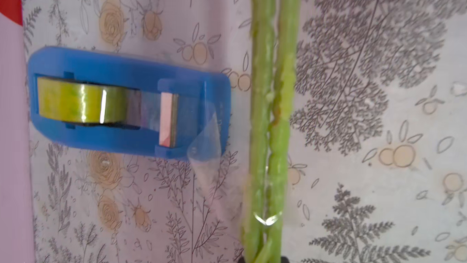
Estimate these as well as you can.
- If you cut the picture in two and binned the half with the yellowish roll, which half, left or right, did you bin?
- Left.
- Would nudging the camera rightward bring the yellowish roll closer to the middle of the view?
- No.
